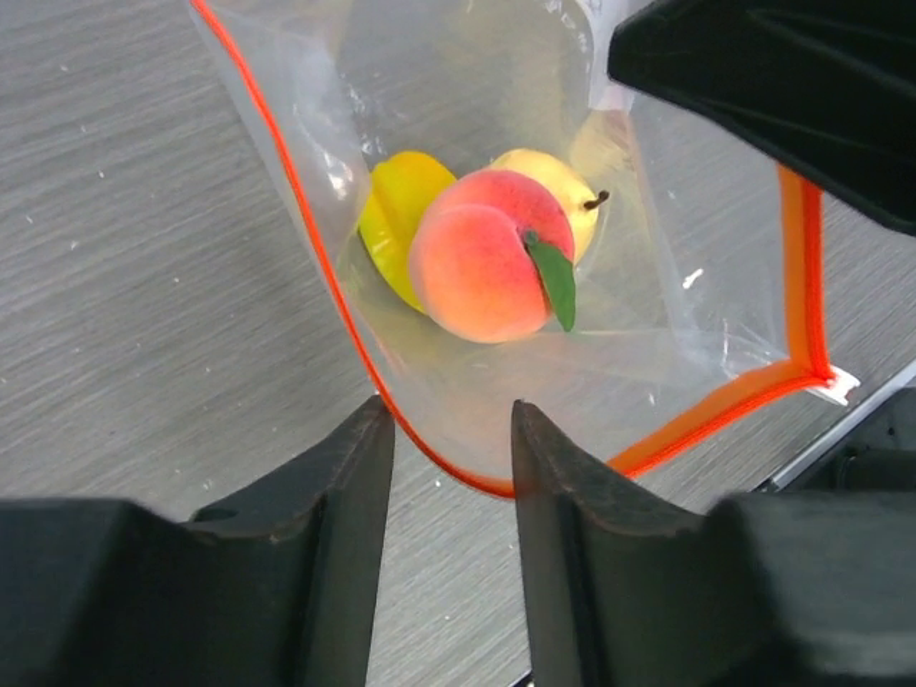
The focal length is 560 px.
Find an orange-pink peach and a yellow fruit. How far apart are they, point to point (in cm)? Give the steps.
Orange-pink peach: at (475, 278), depth ≈ 23.9 cm
Yellow fruit: at (411, 178), depth ≈ 28.1 cm
Gap across the image ≈ 6.3 cm
Depth gap = 28.1 − 23.9 = 4.2 cm
Total distance = √(gap across the image² + depth gap²) = √(6.3² + 4.2²) = 7.6 cm
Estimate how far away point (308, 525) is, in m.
0.068
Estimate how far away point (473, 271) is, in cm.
23.9
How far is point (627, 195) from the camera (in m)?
0.401
